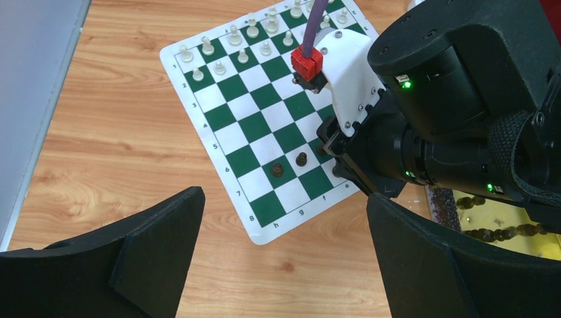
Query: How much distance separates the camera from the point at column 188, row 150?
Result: Close to 39.6 centimeters.
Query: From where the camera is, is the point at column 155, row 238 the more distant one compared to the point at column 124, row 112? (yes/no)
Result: No
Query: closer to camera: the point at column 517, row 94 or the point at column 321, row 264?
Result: The point at column 517, row 94 is nearer.
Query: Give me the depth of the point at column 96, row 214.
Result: That's 36.3 centimeters.
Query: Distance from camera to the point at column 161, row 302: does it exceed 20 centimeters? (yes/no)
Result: No
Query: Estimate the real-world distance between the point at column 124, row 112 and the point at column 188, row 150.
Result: Roughly 11.1 centimeters.
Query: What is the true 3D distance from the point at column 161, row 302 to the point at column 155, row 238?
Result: They're about 2.6 centimeters apart.
